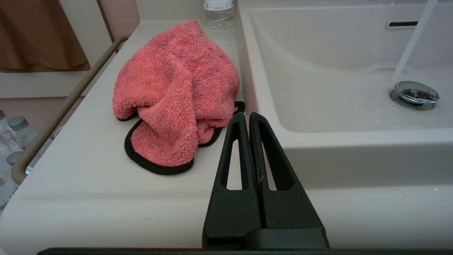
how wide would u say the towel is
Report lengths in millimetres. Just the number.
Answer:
143
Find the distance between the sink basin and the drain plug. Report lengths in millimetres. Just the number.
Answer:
163
